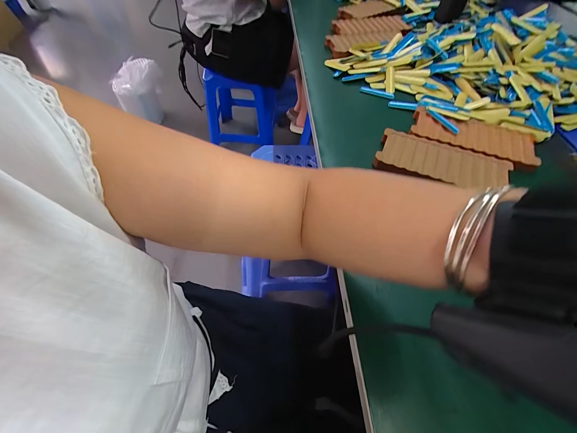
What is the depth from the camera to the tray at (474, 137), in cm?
40.6
